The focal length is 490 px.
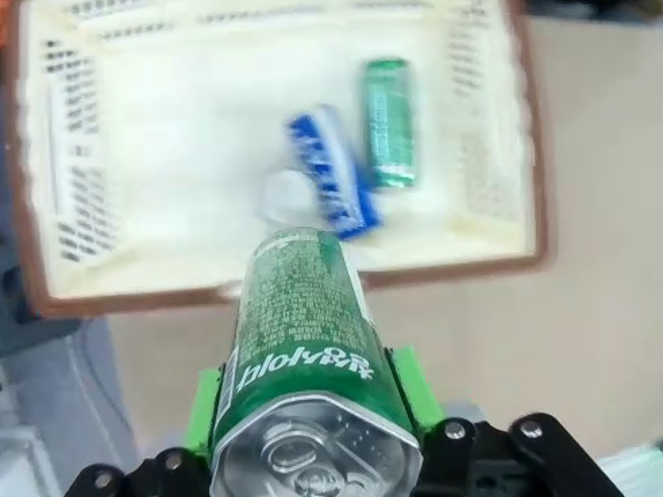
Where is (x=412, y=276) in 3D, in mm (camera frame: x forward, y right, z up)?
(331, 55, -19)

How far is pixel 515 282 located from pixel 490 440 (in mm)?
484

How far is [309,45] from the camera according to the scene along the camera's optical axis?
19.51 inches

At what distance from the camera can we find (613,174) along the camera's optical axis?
54.5 centimetres

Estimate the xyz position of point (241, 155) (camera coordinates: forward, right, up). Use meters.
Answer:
(0.506, -0.095, 0.098)

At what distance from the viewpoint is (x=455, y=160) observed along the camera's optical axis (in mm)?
484

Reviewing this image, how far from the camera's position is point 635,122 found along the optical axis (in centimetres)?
53.9

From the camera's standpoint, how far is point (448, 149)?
0.496 meters

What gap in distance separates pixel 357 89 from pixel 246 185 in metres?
0.157

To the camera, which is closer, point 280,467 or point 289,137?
point 280,467

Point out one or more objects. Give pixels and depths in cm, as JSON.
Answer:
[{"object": "blue-and-white can", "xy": [330, 170], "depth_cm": 47.0}, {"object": "held green can", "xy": [301, 339], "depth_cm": 12.1}, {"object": "basket", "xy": [134, 123], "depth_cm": 49.3}]

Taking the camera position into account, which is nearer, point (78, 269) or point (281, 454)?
point (281, 454)

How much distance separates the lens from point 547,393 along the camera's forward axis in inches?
22.57

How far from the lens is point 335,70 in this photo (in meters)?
0.502

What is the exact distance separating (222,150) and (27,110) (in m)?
0.224

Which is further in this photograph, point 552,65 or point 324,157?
point 552,65

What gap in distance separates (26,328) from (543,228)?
1.305m

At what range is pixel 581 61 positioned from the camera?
524mm
